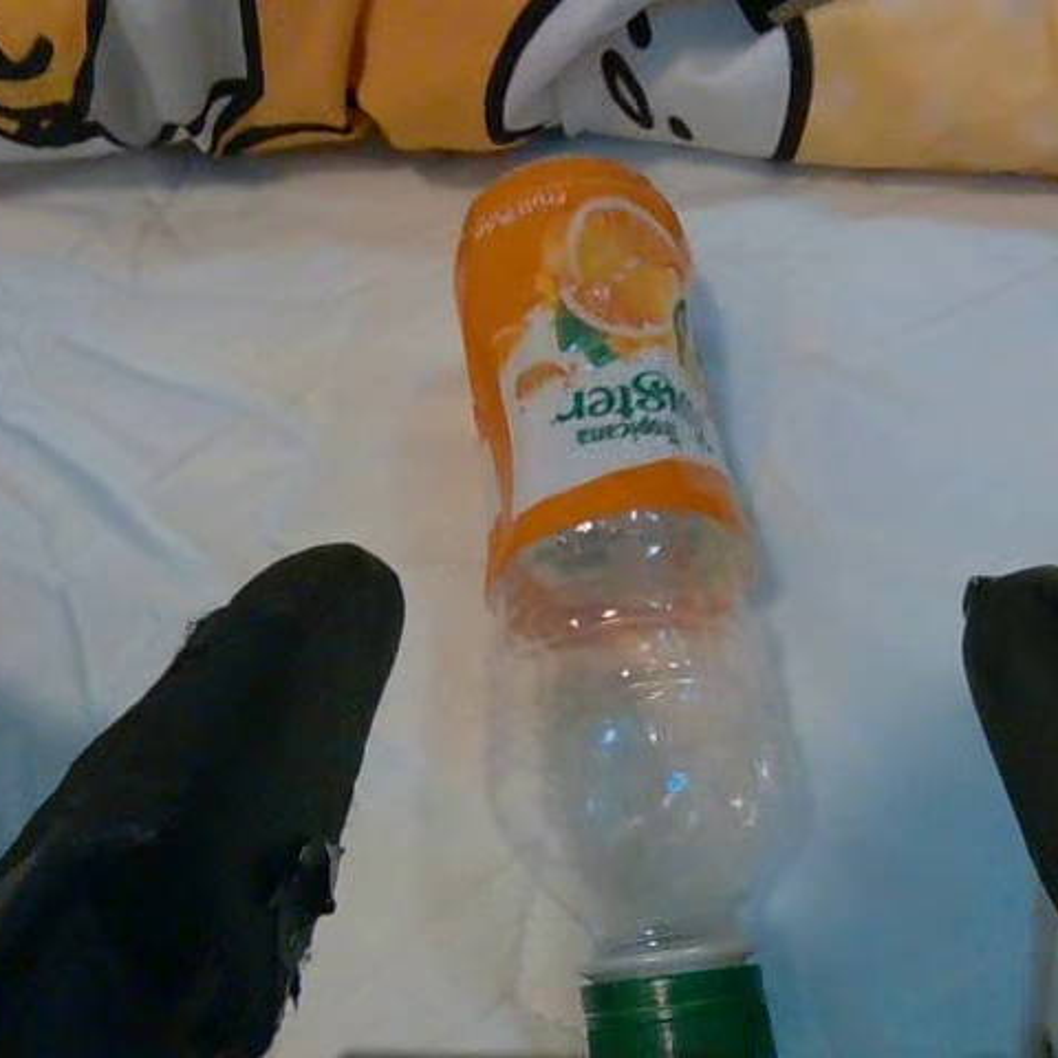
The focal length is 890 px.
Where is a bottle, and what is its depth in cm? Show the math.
Position in the image: (638, 732)
Edge pixels: (496, 619), (749, 602)
Size in pixels = √((749 - 496)² + (619 - 602)²) = 254 px
Actual size ≈ 5.2 cm
Distance = focal length × actual size / size in pixels = 890 × 5.2 / 254 = 18.2 cm
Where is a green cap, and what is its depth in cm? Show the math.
Position in the image: (706, 1012)
Edge pixels: (585, 1011), (765, 1011)
Size in pixels = 765 - 585 = 180 px
Actual size ≈ 2.8 cm
Distance = focal length × actual size / size in pixels = 890 × 2.8 / 180 = 13.8 cm
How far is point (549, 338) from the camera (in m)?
0.17
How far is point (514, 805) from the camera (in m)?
0.18
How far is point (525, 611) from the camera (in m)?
0.17
